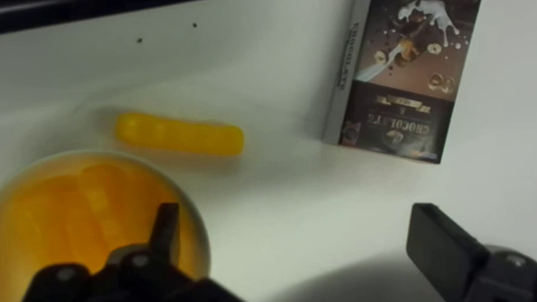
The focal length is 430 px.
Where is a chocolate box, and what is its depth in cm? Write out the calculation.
Position in the image: (415, 10)
Opposite edges: (345, 49), (460, 77)
Size in the image = sqrt((460 - 345)^2 + (77 - 49)^2) = 118 px
True size: about 4.9 cm
Depth = focal length * true size / size in the image = 430 * 4.9 / 118 = 17.9 cm
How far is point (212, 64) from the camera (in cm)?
18.0
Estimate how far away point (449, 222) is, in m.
0.138
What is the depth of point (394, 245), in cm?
20.6
